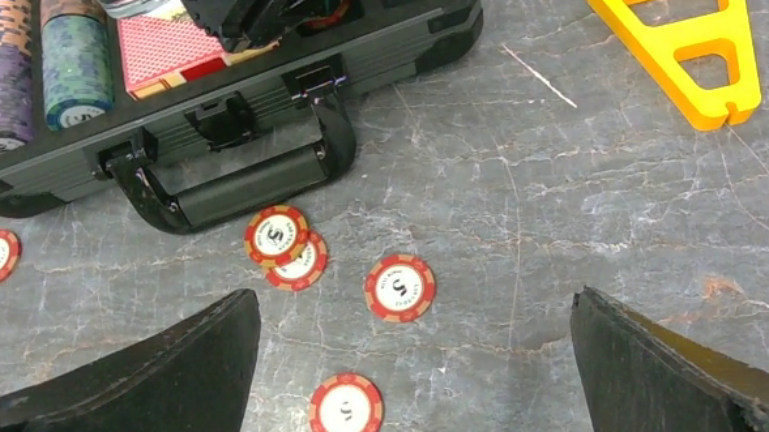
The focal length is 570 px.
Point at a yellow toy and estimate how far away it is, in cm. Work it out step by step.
Position in the image: (679, 25)
Opposite edges: (619, 36), (748, 17)
Size in the image = √((748 − 619)² + (36 − 17)²) = 130 px
True size ≈ 7.5 cm
Depth = focal length × true size / size in the image = 570 × 7.5 / 130 = 32.9 cm
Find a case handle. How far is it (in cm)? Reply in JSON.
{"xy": [248, 175], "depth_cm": 33.7}
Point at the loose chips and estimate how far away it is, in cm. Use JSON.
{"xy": [400, 287], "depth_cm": 32.0}
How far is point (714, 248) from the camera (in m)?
0.306
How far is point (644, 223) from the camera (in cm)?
31.7
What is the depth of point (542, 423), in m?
0.285
